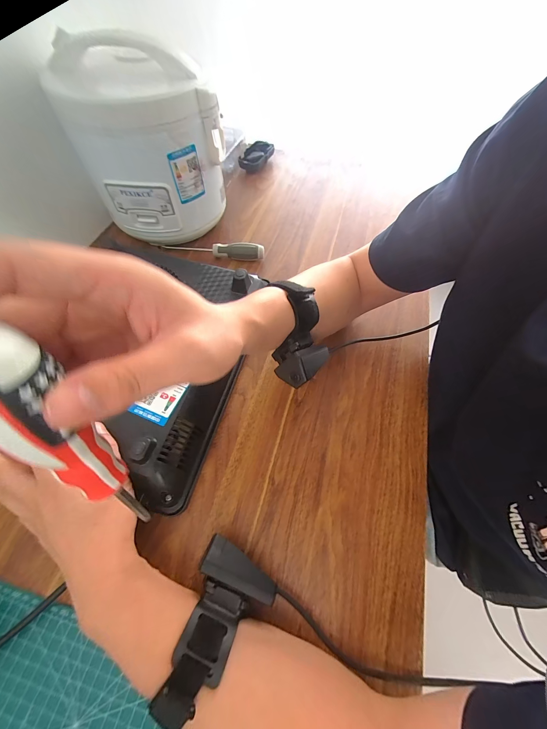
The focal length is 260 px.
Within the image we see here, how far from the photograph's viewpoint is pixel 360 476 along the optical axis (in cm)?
29.9

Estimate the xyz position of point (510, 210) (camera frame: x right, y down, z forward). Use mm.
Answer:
(174, -113, 191)

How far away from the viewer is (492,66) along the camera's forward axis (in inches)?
22.98

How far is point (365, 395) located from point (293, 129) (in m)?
0.64

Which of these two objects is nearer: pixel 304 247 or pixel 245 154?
pixel 304 247

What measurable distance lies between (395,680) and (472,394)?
9.83 inches

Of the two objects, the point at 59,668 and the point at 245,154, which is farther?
the point at 245,154

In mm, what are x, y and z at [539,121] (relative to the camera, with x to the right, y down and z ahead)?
(175, -161, 172)

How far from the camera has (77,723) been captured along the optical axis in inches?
8.08

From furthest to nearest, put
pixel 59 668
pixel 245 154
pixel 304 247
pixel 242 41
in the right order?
1. pixel 245 154
2. pixel 304 247
3. pixel 242 41
4. pixel 59 668

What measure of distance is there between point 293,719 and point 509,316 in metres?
0.31

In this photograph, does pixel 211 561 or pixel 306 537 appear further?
pixel 306 537

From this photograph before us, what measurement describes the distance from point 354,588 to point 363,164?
82.3cm

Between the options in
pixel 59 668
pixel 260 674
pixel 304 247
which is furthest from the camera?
pixel 304 247

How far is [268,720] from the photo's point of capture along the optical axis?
160 mm

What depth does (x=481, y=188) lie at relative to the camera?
20.2 cm

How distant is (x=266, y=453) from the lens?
0.31m

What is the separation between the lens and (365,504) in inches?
11.25

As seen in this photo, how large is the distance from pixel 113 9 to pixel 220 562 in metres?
0.62

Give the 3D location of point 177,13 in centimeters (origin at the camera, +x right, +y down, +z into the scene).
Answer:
(-9.9, -36.3, 26.9)

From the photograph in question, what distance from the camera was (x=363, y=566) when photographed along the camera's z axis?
259mm

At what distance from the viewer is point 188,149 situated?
1.186ft
